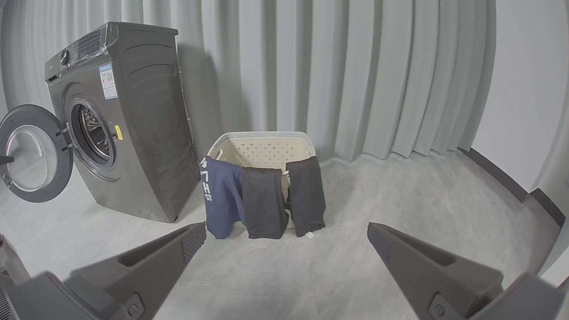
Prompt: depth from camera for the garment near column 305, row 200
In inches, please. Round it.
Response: roughly 22 inches

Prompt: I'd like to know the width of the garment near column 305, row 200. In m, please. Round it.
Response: roughly 0.13 meters

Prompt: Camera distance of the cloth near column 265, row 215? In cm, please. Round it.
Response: roughly 55 centimeters

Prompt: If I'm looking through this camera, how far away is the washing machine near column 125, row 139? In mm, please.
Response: roughly 489 millimeters

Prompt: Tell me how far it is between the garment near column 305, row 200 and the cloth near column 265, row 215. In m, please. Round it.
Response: roughly 0.14 meters

